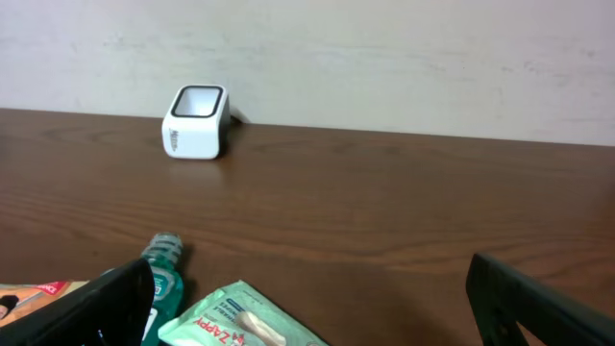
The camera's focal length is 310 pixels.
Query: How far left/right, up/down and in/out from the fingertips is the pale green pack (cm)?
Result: 7.1 centimeters to the left, 11.8 centimeters down and 7.9 centimeters forward
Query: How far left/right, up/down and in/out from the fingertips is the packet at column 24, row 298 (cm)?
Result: 20.2 centimeters to the left, 10.4 centimeters down and 9.1 centimeters forward
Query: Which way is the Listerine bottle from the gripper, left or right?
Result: left
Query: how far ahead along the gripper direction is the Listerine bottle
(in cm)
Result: 15.2 centimeters
